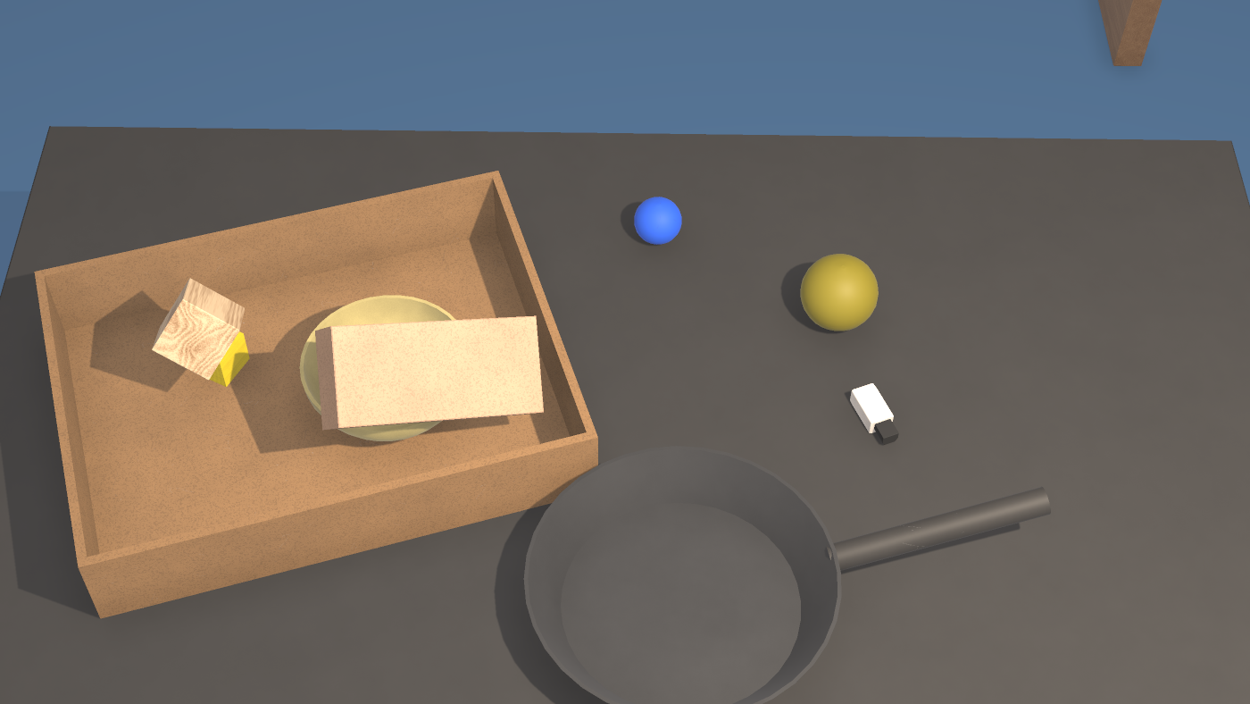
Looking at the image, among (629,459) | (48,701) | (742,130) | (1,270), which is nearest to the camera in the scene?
(48,701)

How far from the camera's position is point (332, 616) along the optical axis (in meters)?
1.39

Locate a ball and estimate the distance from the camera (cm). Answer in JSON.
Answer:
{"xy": [657, 220], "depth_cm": 159.2}

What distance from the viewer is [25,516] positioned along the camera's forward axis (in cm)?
143.9

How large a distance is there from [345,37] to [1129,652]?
2061 mm

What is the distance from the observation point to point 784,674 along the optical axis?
4.387ft

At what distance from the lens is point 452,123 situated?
9.693ft

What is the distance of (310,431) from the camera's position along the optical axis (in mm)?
1489

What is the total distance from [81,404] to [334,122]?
4.948 ft

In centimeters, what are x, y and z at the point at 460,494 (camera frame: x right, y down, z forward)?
(-12.8, 11.1, 140.3)

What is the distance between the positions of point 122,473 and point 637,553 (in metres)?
0.42

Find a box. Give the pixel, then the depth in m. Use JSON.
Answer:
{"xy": [428, 371], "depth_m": 1.393}

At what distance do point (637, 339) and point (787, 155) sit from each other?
263 mm

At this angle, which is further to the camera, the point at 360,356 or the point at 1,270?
the point at 1,270

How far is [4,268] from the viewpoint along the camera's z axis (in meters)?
2.75

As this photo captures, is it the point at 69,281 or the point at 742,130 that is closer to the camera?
the point at 69,281

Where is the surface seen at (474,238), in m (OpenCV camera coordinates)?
(-0.136, -0.103, 1.624)

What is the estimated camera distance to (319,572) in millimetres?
1410

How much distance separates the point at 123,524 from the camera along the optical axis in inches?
56.37
